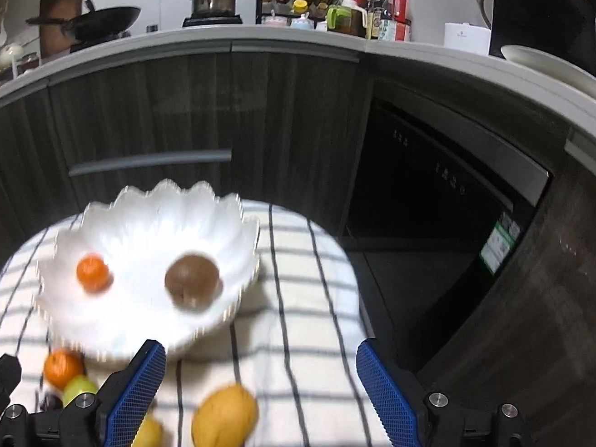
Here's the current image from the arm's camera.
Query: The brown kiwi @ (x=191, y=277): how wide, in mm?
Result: 61 mm.
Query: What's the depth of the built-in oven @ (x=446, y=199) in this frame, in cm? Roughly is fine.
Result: 42 cm.
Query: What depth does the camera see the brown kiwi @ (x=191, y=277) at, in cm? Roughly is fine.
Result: 29 cm.
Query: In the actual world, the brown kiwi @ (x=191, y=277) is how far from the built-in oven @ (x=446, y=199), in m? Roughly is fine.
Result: 0.45 m.
